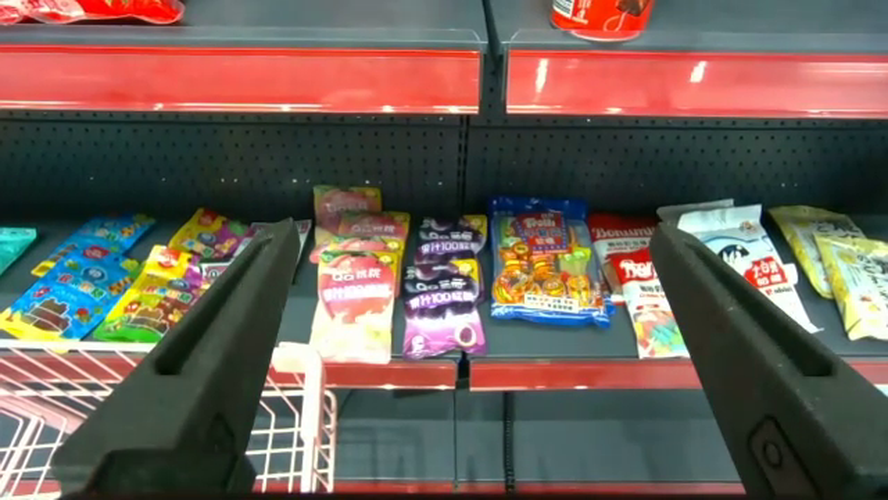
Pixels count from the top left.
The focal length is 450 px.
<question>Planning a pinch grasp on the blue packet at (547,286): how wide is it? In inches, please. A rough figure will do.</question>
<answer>6 inches</answer>
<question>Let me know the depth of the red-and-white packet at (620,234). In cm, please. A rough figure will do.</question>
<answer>73 centimeters</answer>
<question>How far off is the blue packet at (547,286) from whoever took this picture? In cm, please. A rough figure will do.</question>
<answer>64 centimeters</answer>
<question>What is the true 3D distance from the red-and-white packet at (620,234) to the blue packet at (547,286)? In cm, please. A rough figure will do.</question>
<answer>19 centimeters</answer>
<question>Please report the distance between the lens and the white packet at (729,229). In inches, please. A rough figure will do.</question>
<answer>27 inches</answer>
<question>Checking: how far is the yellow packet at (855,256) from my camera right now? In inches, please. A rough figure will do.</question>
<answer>28 inches</answer>
